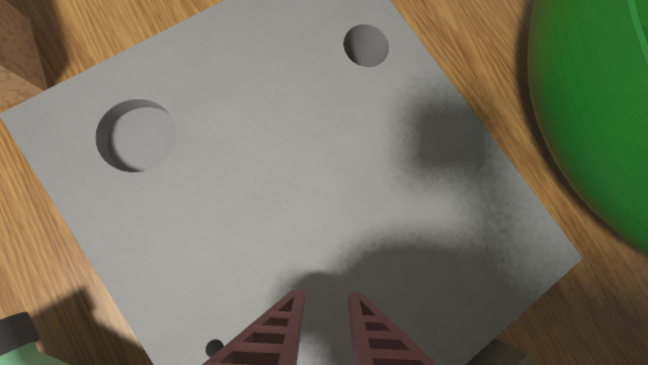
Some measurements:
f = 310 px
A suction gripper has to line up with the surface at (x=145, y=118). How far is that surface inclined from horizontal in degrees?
0°
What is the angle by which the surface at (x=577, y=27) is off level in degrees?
84°
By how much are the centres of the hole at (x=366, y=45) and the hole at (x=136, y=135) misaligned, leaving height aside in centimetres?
12 cm
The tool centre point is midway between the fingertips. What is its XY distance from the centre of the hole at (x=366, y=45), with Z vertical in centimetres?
12 cm
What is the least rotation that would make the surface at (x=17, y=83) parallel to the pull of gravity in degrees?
0°
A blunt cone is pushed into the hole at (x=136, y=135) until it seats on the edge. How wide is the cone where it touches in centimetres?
3 cm
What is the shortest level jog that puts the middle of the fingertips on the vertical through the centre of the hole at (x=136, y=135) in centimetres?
11 cm
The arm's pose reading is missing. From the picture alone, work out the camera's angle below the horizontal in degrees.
79°
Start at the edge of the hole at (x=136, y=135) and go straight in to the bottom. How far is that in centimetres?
1 cm
